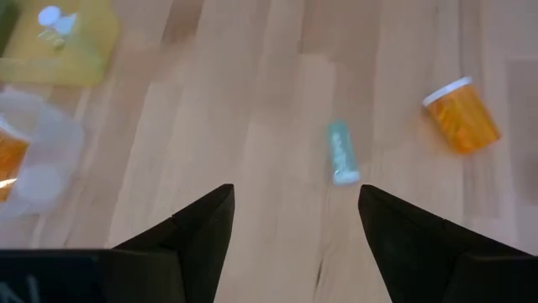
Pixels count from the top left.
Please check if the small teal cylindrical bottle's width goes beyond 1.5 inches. No
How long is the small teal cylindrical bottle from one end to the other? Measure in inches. 2.9
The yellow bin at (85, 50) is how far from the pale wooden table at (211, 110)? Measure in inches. 6.7
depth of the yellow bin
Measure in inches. 13.0
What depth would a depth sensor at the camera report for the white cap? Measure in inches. 10.4
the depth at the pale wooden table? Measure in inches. 13.1
